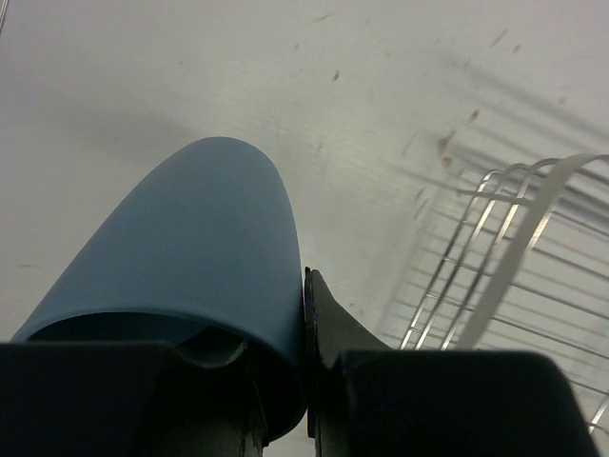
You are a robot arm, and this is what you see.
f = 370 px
the spot at (x=393, y=333) observed depth: 30.7 cm
the spot at (x=199, y=39) observed depth: 24.3 cm
the spot at (x=219, y=249) observed depth: 10.1 cm
the spot at (x=592, y=236) observed depth: 30.8 cm
the spot at (x=487, y=212) observed depth: 29.2 cm
the spot at (x=170, y=278) observed depth: 8.9 cm
camera range to the spot at (x=326, y=55): 25.3 cm
3D dist the spot at (x=199, y=39) to the spot at (x=219, y=249): 19.9 cm
